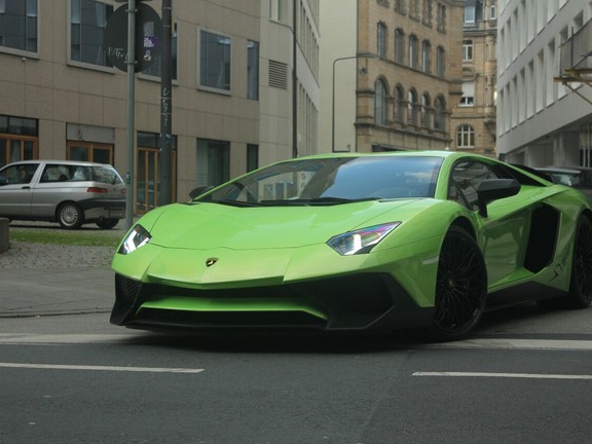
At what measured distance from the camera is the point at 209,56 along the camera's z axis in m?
42.1

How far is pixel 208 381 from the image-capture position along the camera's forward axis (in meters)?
5.41

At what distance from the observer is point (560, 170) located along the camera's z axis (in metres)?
27.0

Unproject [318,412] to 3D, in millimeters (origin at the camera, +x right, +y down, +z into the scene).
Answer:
(90, 774, 4620)

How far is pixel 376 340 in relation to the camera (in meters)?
6.93

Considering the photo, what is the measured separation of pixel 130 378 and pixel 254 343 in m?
1.46

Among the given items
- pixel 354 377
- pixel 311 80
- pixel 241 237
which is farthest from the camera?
pixel 311 80

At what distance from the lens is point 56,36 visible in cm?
3441

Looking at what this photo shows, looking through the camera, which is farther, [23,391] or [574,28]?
[574,28]

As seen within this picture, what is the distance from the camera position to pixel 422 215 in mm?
6587

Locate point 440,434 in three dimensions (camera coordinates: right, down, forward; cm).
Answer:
(53, 79, 421)

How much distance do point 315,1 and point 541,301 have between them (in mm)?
63782

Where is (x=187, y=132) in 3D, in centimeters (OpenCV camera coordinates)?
(-388, -322, 4079)

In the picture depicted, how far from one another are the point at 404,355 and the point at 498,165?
251 cm

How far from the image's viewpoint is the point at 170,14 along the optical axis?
552 inches

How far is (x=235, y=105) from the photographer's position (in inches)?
1726

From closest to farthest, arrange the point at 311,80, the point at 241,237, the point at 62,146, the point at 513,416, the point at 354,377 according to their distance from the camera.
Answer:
the point at 513,416 → the point at 354,377 → the point at 241,237 → the point at 62,146 → the point at 311,80

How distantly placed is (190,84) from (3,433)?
122 ft

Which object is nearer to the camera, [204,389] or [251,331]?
[204,389]

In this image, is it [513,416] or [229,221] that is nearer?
[513,416]

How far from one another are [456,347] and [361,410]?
2.03 metres

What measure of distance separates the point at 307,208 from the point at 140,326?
125cm

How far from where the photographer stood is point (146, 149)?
39.0 m
